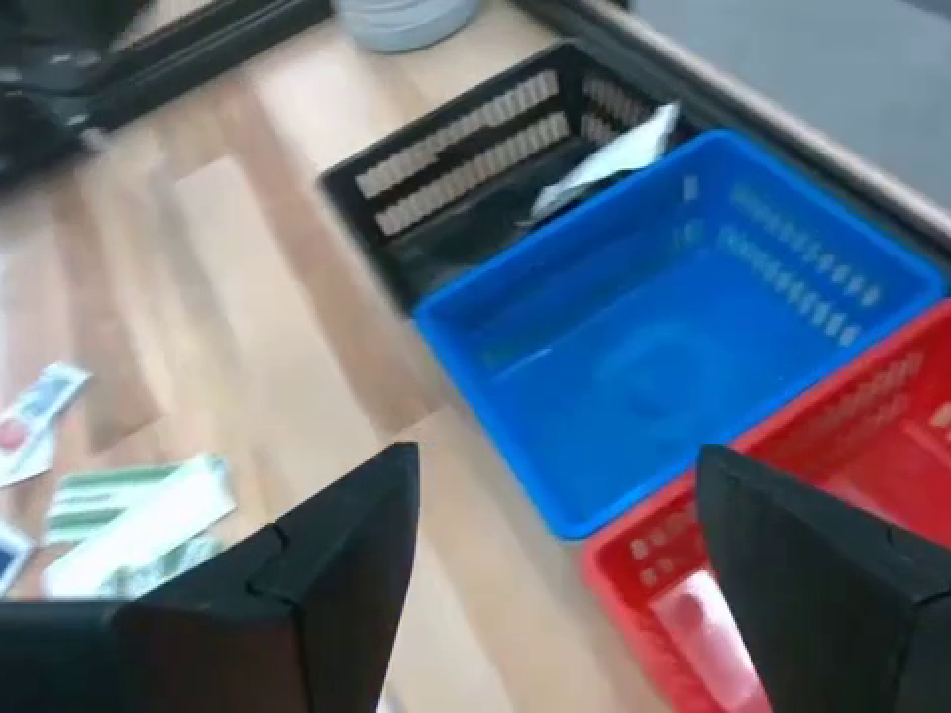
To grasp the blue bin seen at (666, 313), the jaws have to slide right.
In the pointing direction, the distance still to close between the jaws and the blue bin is 18.1 centimeters.
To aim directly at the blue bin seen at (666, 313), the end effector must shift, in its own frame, down.
